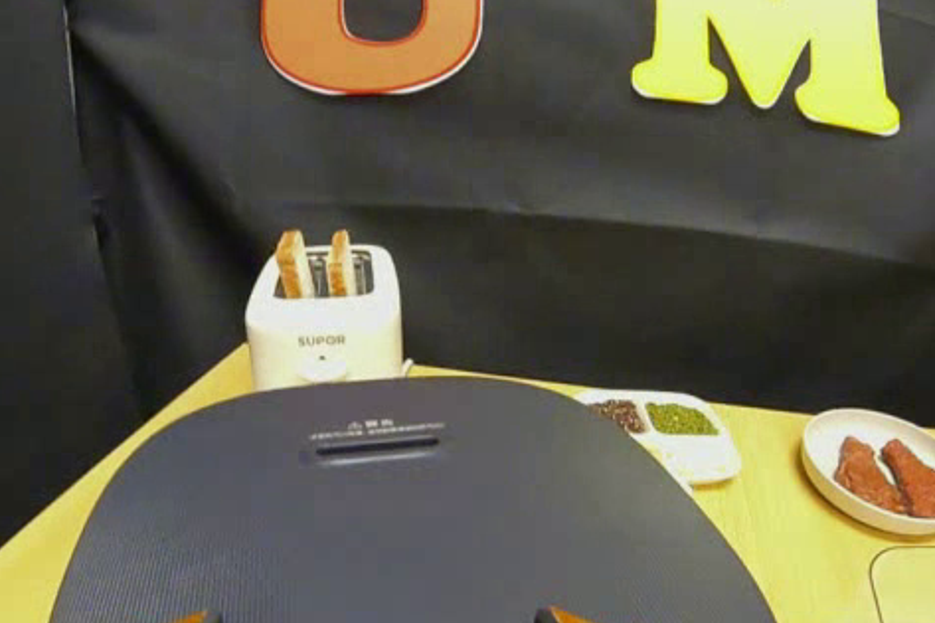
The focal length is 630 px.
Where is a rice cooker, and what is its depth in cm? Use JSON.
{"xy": [410, 592], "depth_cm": 16.4}
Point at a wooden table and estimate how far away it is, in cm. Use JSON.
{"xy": [884, 592], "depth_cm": 35.2}
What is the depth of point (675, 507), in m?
0.19
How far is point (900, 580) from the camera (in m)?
0.36
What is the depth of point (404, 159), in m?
0.67
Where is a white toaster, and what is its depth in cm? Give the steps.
Pixel: (325, 325)
Edges: (245, 322), (399, 308)
Apparent size = √((399 − 245)² + (322 − 308)²) = 155 px
Actual size ≈ 11.9 cm
Depth = focal length × actual size / apparent size = 630 × 11.9 / 155 = 48.4 cm
